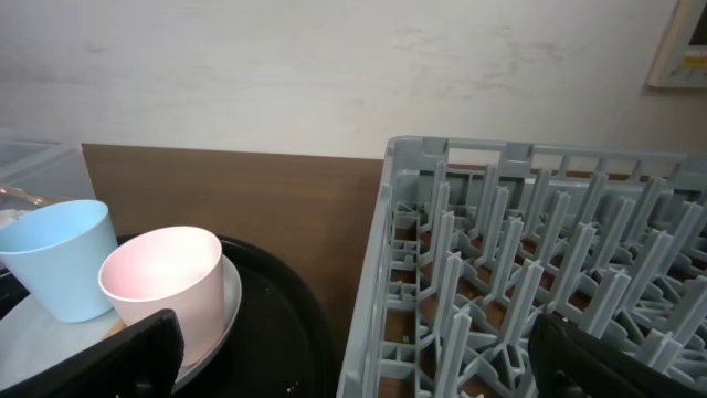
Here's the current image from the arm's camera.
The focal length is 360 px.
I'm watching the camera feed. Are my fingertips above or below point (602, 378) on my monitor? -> above
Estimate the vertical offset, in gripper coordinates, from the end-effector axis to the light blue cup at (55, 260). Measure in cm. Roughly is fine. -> 8cm down
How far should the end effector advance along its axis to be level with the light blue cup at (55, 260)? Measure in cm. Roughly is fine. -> about 14cm
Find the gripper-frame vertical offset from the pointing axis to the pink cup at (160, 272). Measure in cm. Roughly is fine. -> 10cm down
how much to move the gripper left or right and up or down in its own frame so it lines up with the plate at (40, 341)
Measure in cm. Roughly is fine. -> 25cm to the left, 15cm down
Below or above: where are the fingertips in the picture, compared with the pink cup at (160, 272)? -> below
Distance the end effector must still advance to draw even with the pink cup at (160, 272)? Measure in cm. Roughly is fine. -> about 15cm
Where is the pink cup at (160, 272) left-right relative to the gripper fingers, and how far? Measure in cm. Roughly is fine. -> 15cm to the left
